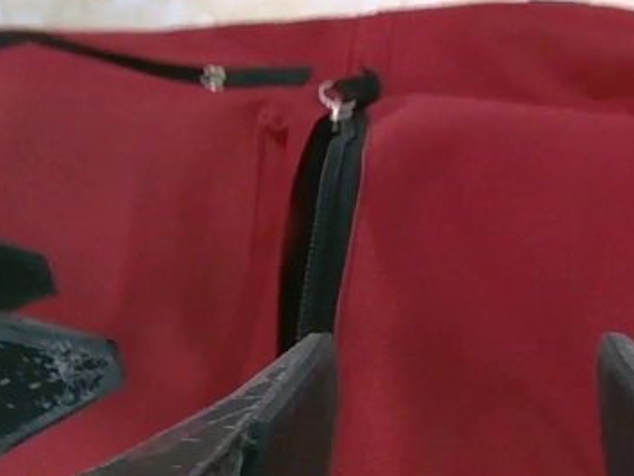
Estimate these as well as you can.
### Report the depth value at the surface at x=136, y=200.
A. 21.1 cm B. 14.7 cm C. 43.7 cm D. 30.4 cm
D

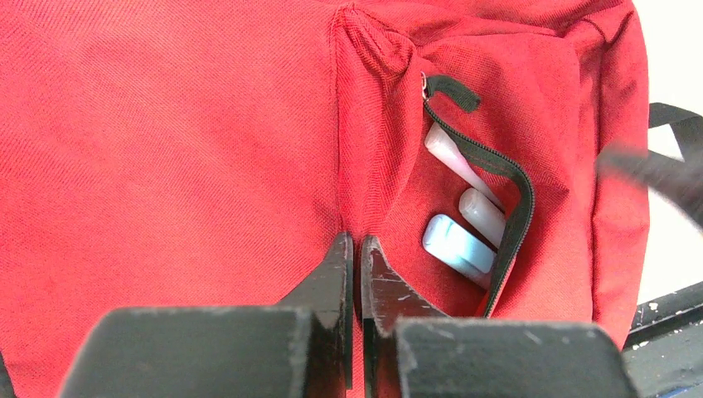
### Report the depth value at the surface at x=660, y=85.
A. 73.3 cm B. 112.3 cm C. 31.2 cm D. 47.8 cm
C

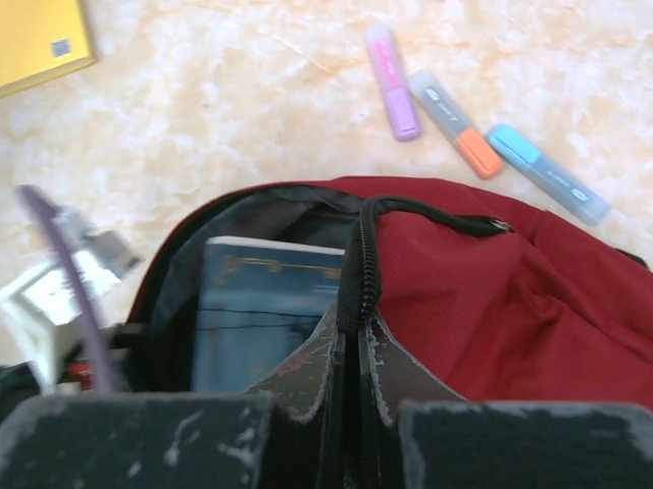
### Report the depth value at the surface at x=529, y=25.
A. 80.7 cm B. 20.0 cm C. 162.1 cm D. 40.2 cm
D

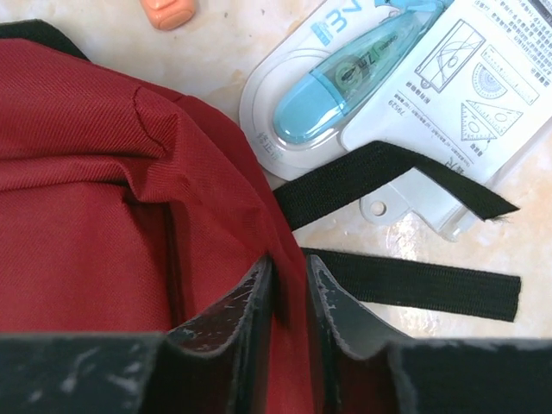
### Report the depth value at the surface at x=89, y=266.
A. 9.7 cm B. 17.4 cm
B

